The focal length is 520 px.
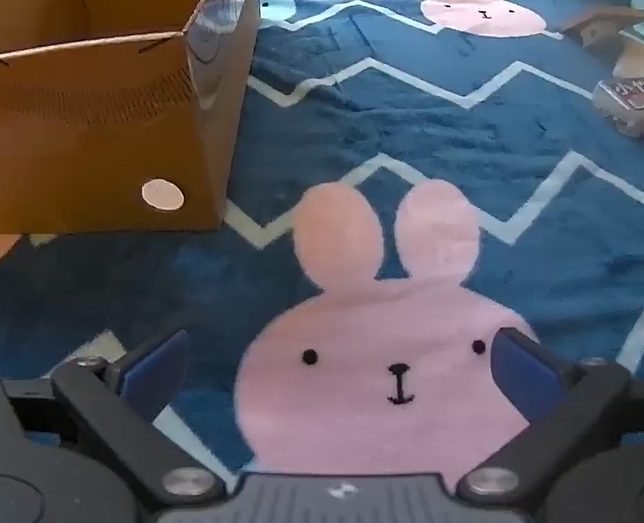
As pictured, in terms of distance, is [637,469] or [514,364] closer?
[637,469]

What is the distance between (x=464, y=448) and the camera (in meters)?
0.219

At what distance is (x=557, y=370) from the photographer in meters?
0.100

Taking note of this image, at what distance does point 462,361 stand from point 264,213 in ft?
0.497

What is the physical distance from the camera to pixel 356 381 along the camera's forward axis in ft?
0.804

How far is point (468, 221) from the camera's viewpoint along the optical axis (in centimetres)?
31.8

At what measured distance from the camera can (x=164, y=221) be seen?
30.6 cm

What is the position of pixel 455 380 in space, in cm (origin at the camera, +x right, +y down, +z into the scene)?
(6.4, 5.9, 24.3)

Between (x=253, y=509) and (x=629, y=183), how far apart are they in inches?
14.97

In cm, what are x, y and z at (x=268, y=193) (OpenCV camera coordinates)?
(-3.5, -4.4, 33.6)

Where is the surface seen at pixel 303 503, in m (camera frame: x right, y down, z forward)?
(-0.003, 0.031, 0.060)

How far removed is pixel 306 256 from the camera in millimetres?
300

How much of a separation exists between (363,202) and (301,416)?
15.0cm

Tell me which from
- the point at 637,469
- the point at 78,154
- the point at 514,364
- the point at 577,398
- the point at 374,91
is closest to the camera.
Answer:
the point at 637,469

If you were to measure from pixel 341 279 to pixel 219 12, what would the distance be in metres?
0.178

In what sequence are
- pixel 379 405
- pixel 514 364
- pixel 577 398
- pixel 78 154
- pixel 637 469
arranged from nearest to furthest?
pixel 637 469
pixel 577 398
pixel 514 364
pixel 379 405
pixel 78 154

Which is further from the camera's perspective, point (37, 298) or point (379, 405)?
point (37, 298)

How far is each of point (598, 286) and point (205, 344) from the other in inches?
8.88

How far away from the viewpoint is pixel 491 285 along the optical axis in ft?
0.929

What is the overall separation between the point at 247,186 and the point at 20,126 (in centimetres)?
15.3

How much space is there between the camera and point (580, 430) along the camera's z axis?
7.2 centimetres

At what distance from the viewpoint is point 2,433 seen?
0.219ft

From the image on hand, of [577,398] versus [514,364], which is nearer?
[577,398]
